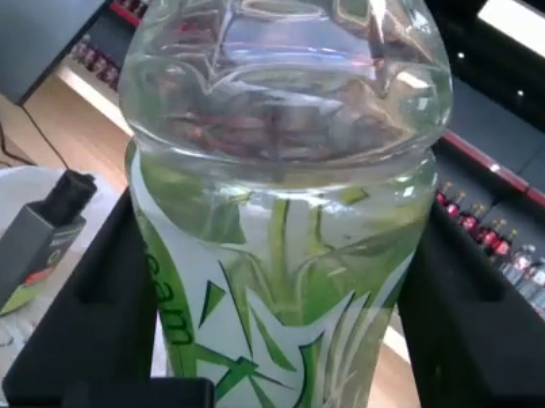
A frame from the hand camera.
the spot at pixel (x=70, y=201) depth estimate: 327 mm.
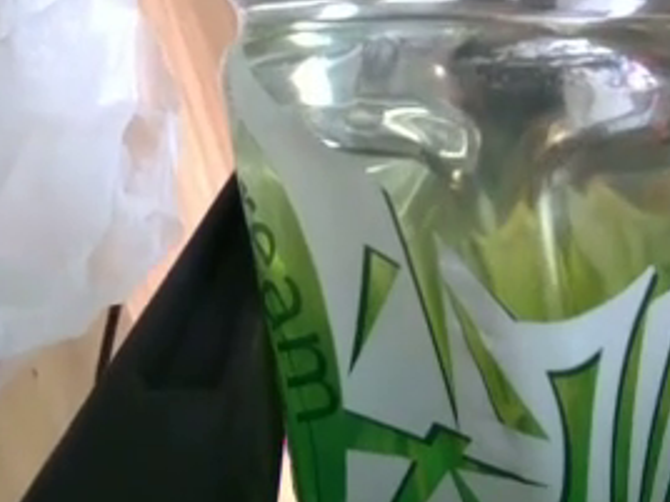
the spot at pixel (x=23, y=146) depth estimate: 270 mm.
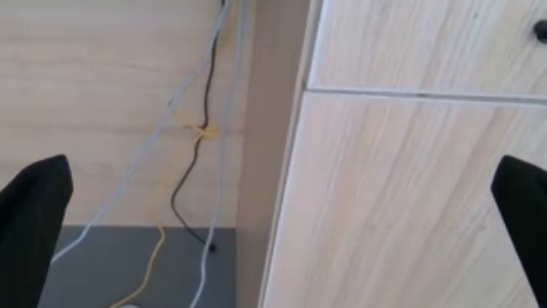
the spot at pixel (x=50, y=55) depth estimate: 1015 mm.
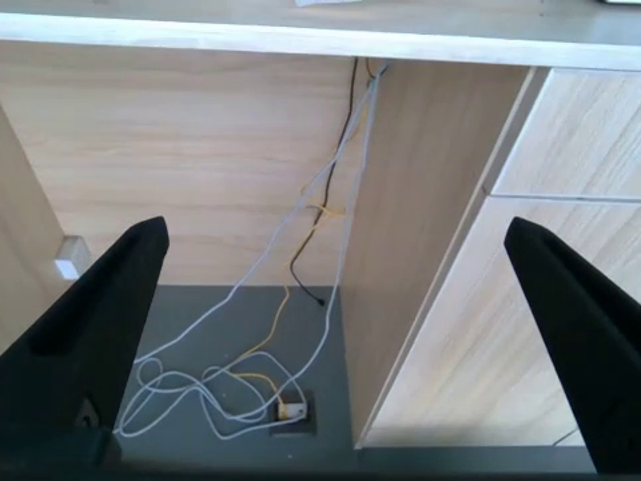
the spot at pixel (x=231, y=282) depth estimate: 1344 mm.
